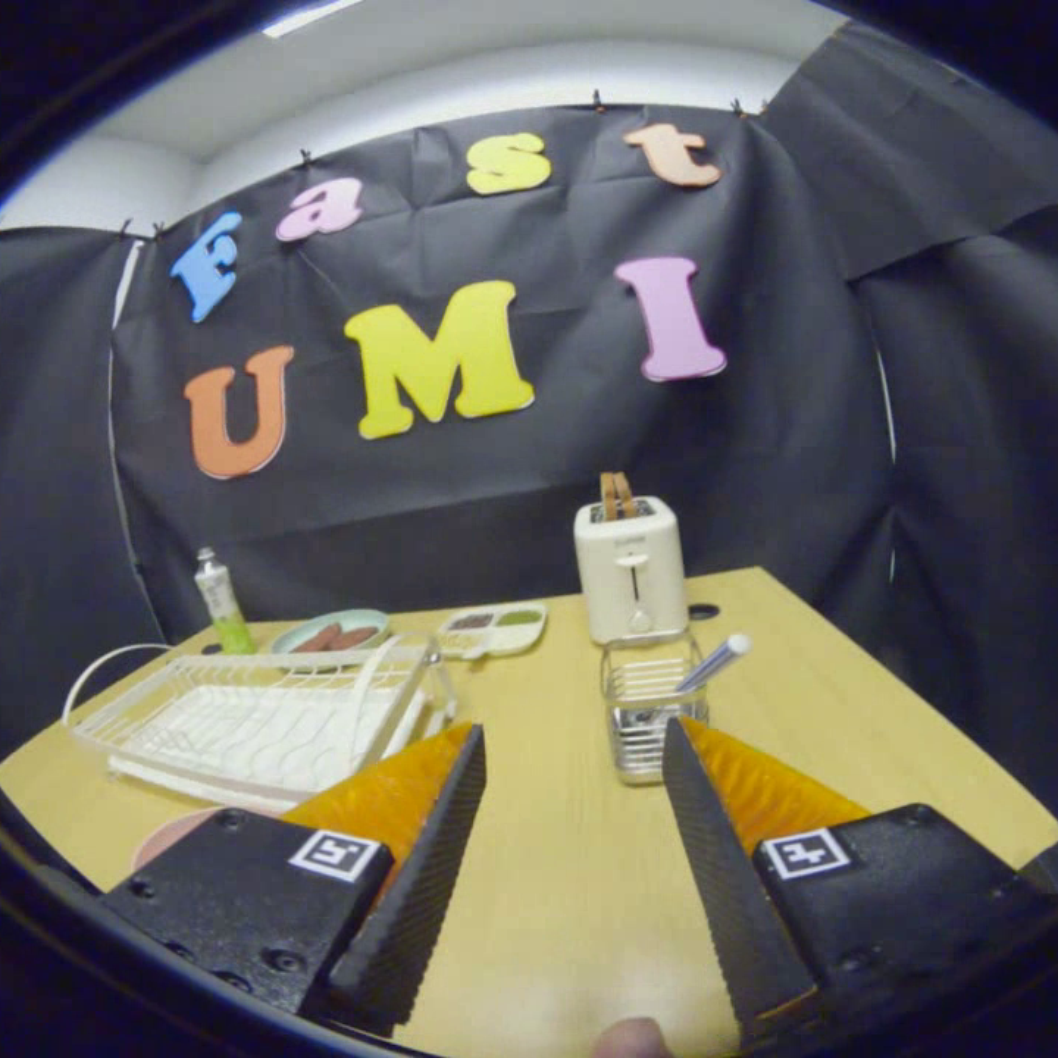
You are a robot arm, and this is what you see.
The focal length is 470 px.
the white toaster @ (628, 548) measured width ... 11.6 centimeters
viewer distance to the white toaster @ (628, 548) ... 51.6 centimeters
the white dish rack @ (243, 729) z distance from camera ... 37.6 centimeters
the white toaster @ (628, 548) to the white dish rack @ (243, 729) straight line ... 49.5 centimeters
